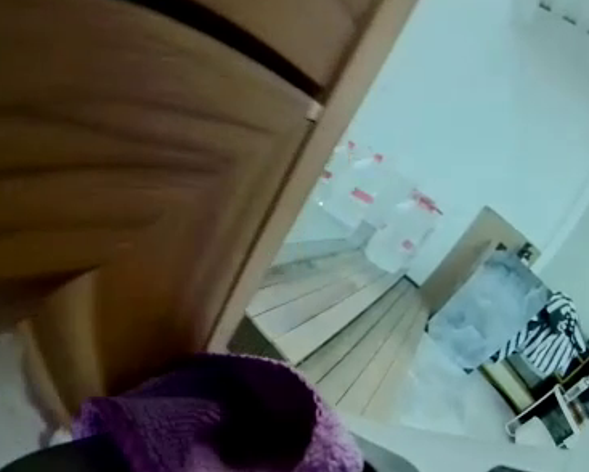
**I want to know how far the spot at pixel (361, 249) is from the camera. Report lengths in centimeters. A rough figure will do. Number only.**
177

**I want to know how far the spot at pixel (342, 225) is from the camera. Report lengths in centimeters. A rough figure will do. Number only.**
172

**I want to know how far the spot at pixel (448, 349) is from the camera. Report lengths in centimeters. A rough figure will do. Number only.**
158

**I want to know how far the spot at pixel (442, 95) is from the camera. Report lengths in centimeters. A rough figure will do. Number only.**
203

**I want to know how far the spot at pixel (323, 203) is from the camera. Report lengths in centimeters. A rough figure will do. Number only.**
189

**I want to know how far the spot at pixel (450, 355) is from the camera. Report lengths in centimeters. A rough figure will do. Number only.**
156

